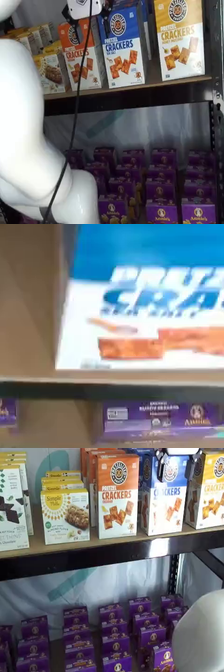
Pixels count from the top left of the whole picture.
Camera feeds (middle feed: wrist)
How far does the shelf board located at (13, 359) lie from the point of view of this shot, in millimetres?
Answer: 328
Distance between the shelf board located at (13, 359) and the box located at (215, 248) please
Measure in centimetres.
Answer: 16.3
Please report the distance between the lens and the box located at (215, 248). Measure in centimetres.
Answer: 19.1
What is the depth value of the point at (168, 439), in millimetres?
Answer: 907
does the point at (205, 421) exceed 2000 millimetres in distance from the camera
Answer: no
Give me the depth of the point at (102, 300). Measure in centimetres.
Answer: 23.1
